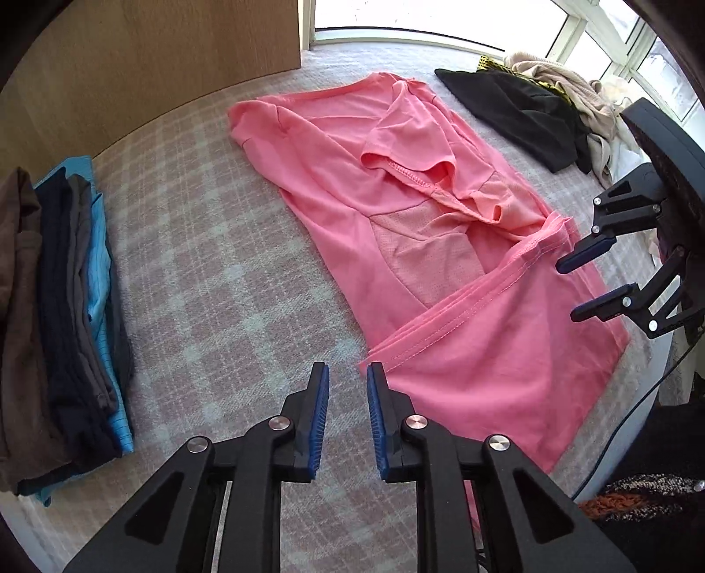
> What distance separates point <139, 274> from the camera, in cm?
Approx. 14.7 centimeters.
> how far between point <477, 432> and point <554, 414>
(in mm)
Approx. 70 millimeters.
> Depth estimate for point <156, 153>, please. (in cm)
Approx. 18.4 centimeters.
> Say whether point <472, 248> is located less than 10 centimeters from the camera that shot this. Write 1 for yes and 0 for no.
0
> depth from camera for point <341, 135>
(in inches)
Approx. 7.7 inches.
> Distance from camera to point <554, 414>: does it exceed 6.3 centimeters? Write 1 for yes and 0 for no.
1
